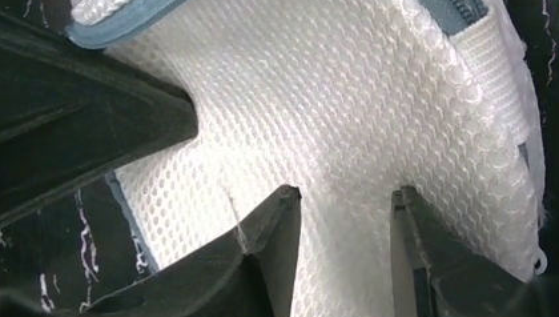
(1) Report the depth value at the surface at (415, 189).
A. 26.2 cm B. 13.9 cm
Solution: B. 13.9 cm
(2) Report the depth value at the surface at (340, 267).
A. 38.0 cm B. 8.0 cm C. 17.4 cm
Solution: C. 17.4 cm
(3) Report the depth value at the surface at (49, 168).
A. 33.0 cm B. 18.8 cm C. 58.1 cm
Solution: B. 18.8 cm
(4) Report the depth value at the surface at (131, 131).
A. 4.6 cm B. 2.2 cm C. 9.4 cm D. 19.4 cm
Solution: D. 19.4 cm
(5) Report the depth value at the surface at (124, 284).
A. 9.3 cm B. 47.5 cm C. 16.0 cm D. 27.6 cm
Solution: D. 27.6 cm
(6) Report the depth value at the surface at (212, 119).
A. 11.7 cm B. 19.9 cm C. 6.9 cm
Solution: B. 19.9 cm
